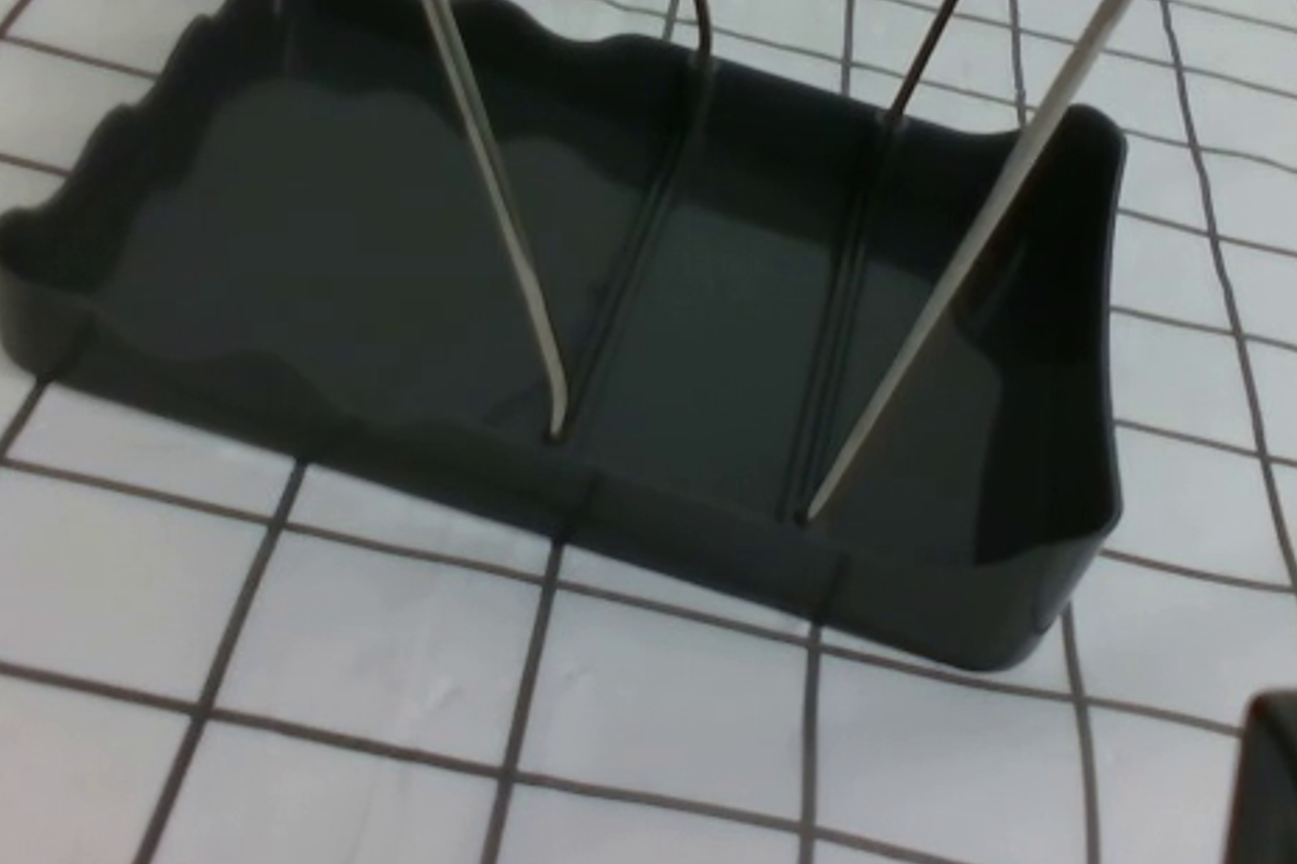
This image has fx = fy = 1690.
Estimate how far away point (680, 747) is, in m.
0.286
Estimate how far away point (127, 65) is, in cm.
38.7
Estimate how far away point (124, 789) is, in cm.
25.9
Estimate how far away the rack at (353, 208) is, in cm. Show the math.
True size ≈ 21.4 cm
Edge pixels: (186, 32), (1116, 165)
Size in pixels = √((1116 - 186)² + (165 - 32)²) = 939 px
Depth = focal length · true size / size in pixels = 1690 · 21.4 / 939 = 38.5 cm
